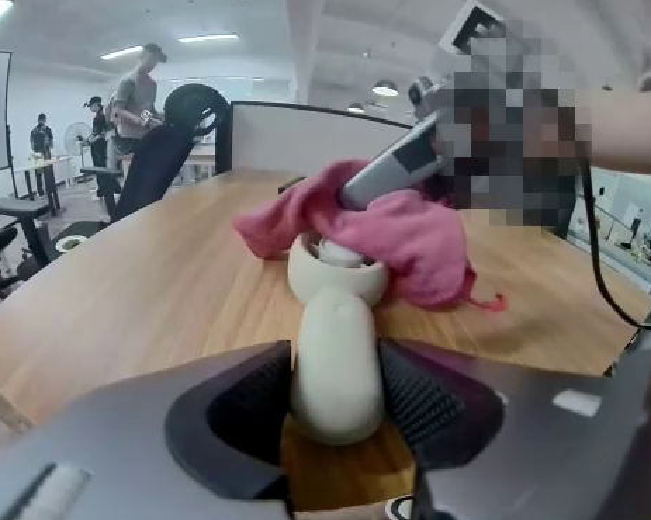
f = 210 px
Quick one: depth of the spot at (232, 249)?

0.221 m

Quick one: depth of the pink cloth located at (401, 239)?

0.149 m

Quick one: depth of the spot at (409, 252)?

0.149 m

